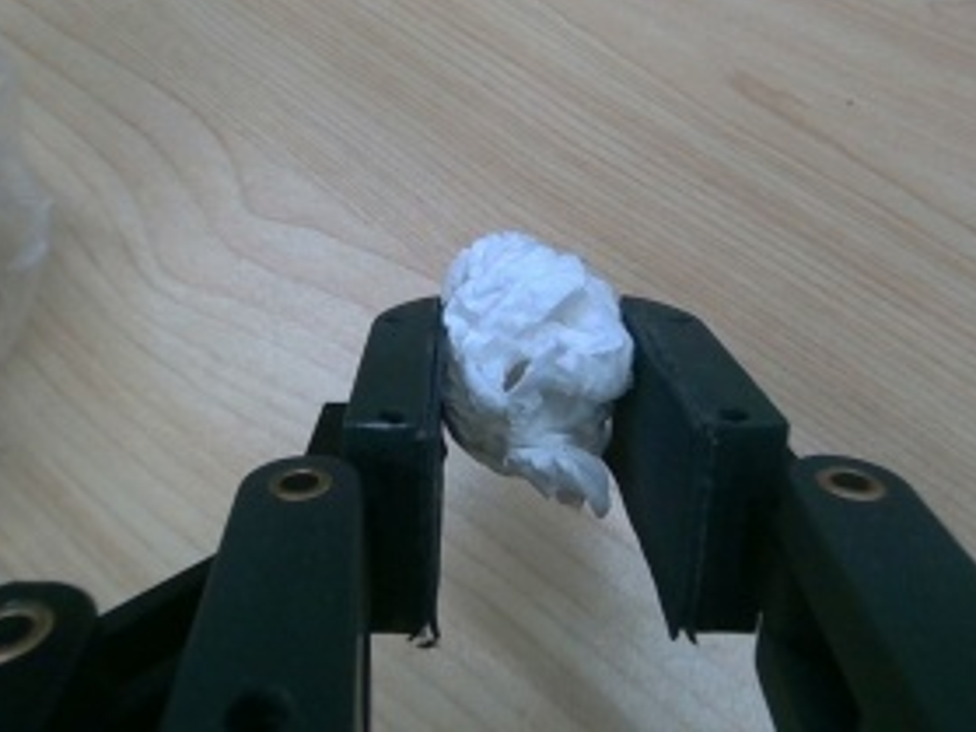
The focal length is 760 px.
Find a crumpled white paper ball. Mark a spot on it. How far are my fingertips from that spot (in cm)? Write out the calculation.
Where the fingertips would meet: at (527, 355), depth ≈ 11.2 cm
Crumpled white paper ball: at (533, 355), depth ≈ 8.7 cm
Ahead = object depth - fingertip depth = 8.7 - 11.2 = -2.5 cm
Right of the fingertips ≈ -0.1 cm
Down from the fingertips ≈ -0.1 cm
Straight-line distance = sqrt(ahead^2 + right^2 + down^2) = sqrt((-2.5)^2 + (-0.1)^2 + (-0.1)^2) = 2.5 cm
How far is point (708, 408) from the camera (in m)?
0.07
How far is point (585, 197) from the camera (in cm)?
18.7
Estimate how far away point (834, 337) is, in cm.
16.6
